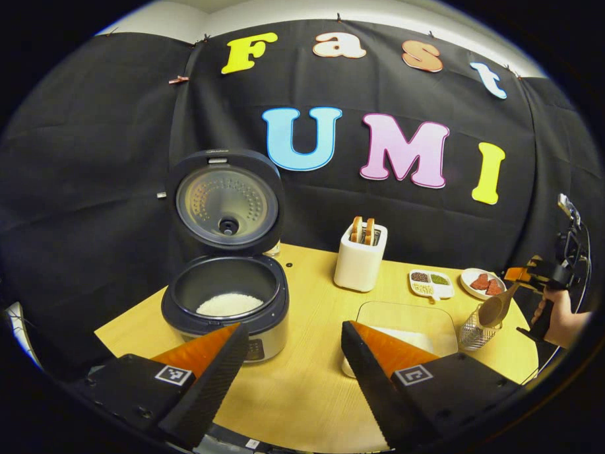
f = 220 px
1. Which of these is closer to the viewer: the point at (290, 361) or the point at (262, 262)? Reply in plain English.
I'd say the point at (290, 361).
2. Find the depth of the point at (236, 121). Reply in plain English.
83.3 cm or so.
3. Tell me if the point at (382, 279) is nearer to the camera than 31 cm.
Nope.
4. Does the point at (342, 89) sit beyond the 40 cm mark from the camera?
Yep.
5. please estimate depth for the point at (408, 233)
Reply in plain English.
Its depth is about 78.7 cm.
